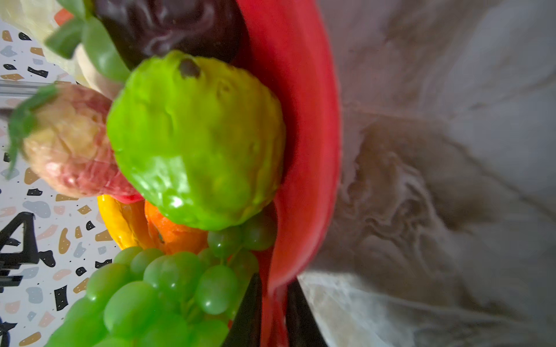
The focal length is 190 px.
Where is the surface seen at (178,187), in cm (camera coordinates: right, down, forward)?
(-3.0, 0.4, 6.0)

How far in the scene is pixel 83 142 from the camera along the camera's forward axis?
0.080m

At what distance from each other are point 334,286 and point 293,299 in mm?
37

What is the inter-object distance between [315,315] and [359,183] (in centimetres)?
5.0

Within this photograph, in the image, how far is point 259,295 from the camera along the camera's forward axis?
76mm

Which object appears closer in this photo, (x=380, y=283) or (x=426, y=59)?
(x=426, y=59)

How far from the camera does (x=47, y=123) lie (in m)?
0.076

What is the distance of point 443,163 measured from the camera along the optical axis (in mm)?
63

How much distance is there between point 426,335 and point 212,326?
86mm

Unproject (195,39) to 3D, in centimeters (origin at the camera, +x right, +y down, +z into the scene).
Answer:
(-2.7, -4.3, 6.7)

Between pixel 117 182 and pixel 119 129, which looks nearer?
pixel 119 129

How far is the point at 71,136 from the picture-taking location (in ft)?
0.256

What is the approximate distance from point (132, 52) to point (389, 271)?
4.93 inches

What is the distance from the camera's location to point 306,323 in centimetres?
6.6

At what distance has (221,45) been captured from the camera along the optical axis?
0.234 feet

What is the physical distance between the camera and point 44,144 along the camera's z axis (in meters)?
0.075

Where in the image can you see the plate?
[300, 120]

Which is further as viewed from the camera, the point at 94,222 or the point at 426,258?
the point at 94,222
